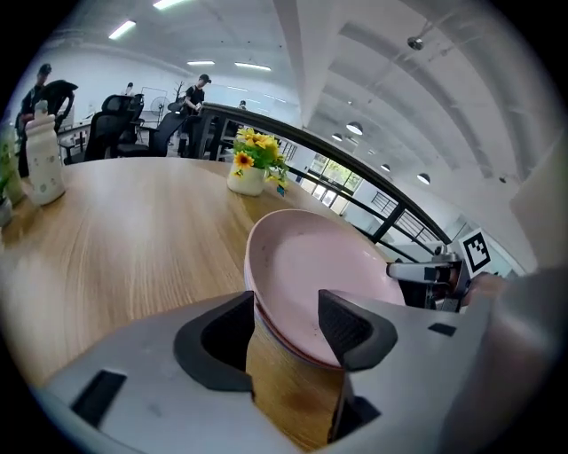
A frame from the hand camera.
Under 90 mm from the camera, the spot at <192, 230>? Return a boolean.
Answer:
False
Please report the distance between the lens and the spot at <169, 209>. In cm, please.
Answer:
19.2 cm
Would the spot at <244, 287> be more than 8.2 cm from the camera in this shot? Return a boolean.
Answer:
True
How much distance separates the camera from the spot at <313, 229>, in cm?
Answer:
24.6 cm
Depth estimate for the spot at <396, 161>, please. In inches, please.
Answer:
183.6 in
